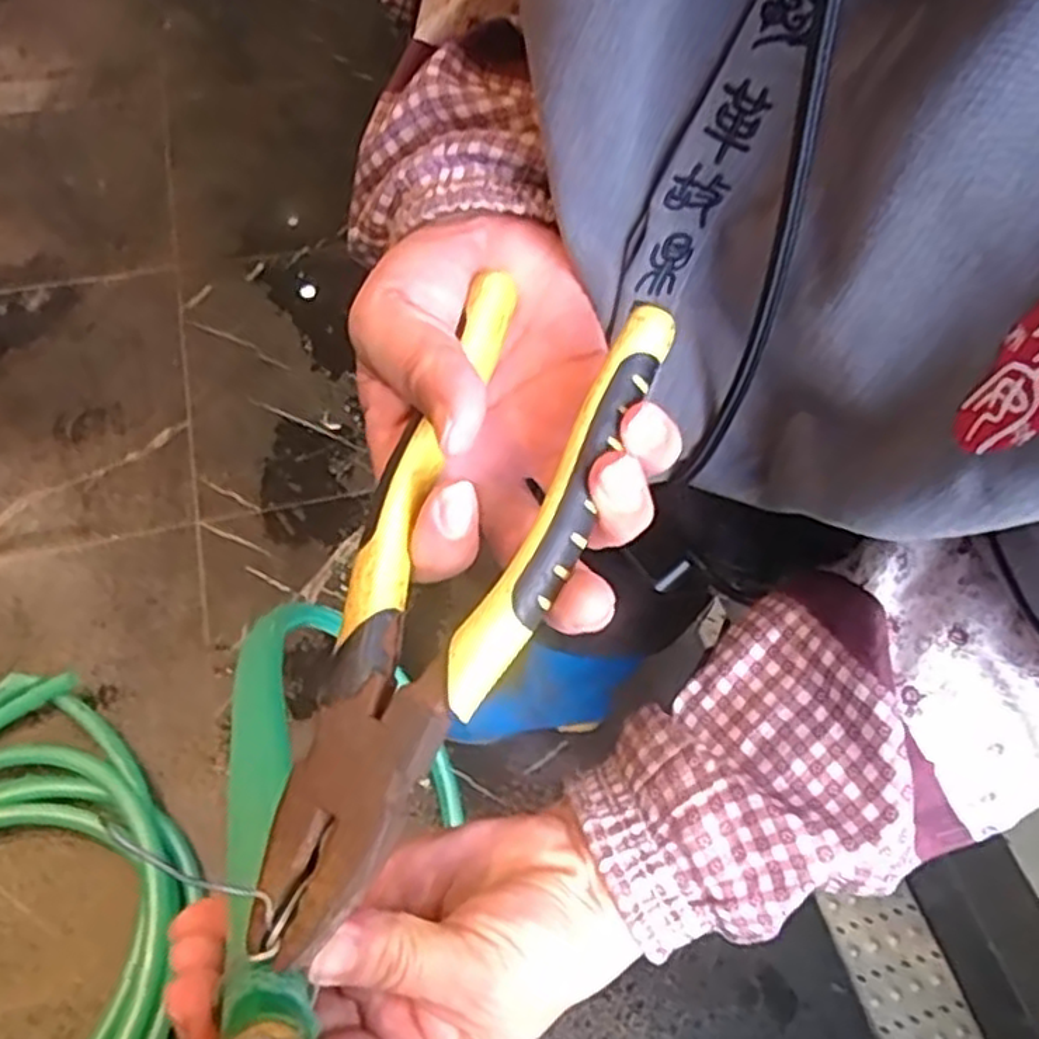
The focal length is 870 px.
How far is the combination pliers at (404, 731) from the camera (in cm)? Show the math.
Edge pixels: (515, 306), (249, 931)
Physical span parallel to the image plane: about 18.0 cm
Span in the image = sqrt((515 - 249)^2 + (931 - 306)^2) = 679 px
Distance from the camera = focal length * physical span / span in the image = 870 * 18.0 / 679 = 23.1 cm
